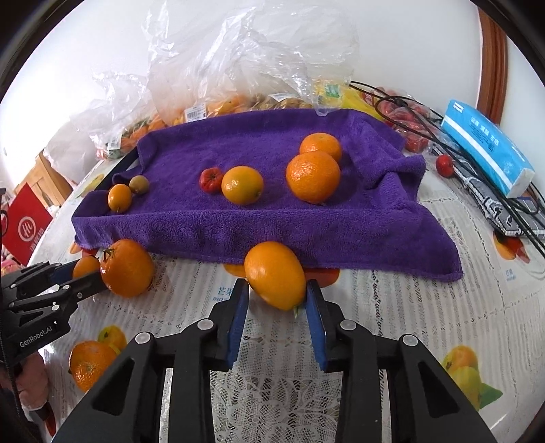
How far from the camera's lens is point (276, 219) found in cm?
11.9

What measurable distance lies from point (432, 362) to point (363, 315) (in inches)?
2.52

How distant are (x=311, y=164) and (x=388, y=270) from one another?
9.4 centimetres

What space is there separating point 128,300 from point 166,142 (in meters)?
0.258

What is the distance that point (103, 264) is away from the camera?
0.111 metres

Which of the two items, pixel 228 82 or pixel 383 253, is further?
pixel 228 82

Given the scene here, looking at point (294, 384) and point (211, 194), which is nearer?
point (294, 384)

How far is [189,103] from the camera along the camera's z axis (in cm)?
30.8

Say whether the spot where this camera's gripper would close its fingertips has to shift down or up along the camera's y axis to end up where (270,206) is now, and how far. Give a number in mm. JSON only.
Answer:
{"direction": "up", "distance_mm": 57}

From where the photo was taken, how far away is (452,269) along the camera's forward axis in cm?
11.0

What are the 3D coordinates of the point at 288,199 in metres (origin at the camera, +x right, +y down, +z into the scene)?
(0.010, -0.027, 0.175)

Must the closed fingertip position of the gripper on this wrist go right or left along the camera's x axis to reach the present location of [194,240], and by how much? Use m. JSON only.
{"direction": "left", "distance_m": 0.057}

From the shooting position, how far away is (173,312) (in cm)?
12.3

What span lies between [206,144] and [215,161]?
59 mm

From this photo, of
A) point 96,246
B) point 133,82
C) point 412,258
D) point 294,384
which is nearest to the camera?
point 294,384

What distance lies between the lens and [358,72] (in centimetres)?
31.8

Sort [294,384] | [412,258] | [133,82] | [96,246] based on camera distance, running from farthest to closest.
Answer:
[133,82] → [96,246] → [412,258] → [294,384]

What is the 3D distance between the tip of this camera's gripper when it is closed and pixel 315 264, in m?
0.028

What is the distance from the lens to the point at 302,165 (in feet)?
0.499

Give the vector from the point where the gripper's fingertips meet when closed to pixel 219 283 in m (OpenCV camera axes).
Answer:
(-0.040, -0.001, 0.007)

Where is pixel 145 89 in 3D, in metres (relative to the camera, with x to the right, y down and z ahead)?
(-0.199, -0.216, 0.215)

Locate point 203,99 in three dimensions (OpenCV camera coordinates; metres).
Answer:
(-0.127, -0.231, 0.298)

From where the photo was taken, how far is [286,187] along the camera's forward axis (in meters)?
0.186

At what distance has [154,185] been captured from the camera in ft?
0.728

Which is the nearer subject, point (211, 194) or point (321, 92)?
point (211, 194)

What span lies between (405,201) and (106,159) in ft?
1.801

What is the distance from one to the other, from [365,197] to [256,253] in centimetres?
10.8
